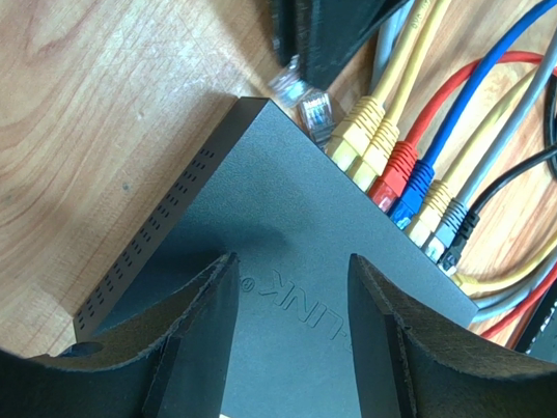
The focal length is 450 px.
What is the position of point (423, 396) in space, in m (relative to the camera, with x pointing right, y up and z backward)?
(0.021, -0.027, -0.063)

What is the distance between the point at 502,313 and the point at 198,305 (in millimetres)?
274

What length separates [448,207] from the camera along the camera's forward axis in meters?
0.206

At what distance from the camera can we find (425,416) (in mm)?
62

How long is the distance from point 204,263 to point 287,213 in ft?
0.110

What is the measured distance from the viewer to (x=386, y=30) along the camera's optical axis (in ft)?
0.616

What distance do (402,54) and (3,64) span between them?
5.72 inches

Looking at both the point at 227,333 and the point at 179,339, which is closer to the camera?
the point at 179,339

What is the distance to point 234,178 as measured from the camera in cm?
14.5

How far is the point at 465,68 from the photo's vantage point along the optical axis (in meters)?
0.204

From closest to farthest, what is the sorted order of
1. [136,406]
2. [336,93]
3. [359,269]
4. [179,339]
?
[136,406] < [179,339] < [359,269] < [336,93]

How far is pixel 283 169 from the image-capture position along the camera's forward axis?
15.2cm

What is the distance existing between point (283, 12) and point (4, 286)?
0.128 m

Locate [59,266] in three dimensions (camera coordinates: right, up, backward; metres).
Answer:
(-0.073, -0.019, -0.151)

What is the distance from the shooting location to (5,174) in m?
0.136

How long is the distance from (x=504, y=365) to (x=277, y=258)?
10.3 cm

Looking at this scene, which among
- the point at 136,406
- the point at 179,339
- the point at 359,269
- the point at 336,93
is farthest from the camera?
the point at 336,93

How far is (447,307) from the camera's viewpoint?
0.211m

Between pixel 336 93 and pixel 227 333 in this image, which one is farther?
pixel 336 93

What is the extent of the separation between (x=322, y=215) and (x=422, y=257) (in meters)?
0.058

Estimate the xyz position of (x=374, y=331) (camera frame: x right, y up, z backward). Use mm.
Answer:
(21, -27, -98)

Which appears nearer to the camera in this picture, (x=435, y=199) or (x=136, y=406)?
(x=136, y=406)

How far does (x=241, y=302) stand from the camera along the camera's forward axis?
15.9 centimetres
